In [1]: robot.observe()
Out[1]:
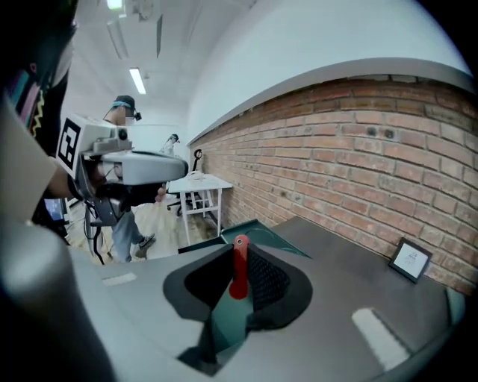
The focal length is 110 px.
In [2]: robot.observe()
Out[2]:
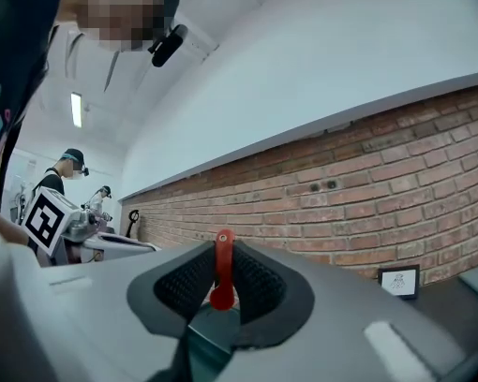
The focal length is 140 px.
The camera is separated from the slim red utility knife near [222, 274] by 4.3 in.
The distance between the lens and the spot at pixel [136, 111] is 84.9 in.
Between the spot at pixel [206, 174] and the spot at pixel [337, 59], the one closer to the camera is the spot at pixel [337, 59].
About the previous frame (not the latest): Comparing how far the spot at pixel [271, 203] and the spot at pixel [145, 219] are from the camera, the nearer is the spot at pixel [271, 203].
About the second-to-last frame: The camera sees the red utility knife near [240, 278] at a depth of 3.8 in.
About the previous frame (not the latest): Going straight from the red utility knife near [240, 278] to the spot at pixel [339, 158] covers 20.9 in.
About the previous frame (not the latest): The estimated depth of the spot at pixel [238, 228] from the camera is 12.6 in.
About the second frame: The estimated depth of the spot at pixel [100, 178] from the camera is 109.1 in.
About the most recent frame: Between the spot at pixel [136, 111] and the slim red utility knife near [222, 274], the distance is 131.9 in.
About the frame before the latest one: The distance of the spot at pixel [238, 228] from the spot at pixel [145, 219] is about 80.7 in.
